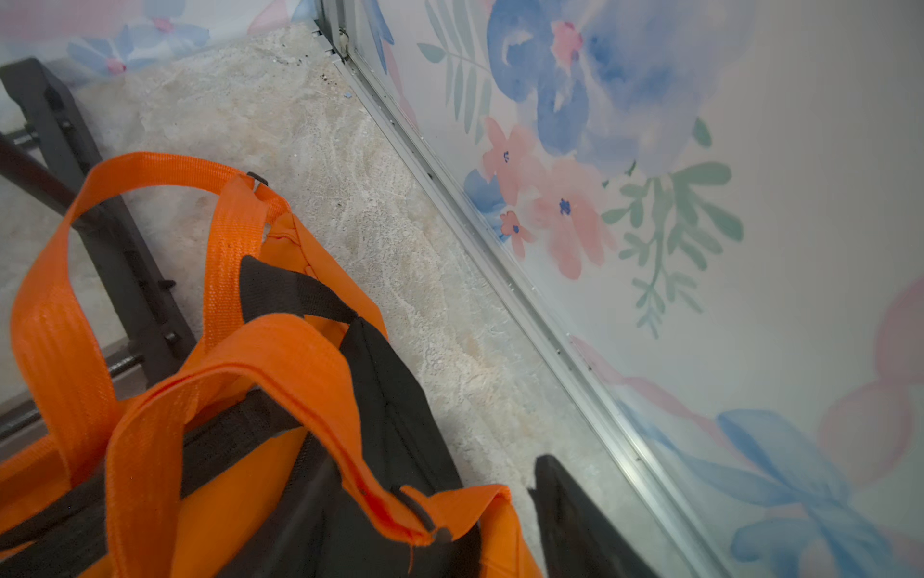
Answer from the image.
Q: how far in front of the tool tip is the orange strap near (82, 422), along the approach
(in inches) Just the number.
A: 2.0
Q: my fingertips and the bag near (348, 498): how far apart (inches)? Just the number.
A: 1.1
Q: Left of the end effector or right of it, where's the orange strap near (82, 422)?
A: left
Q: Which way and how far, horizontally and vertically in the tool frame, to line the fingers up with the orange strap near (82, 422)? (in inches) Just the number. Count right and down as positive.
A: -7.0, 1.5
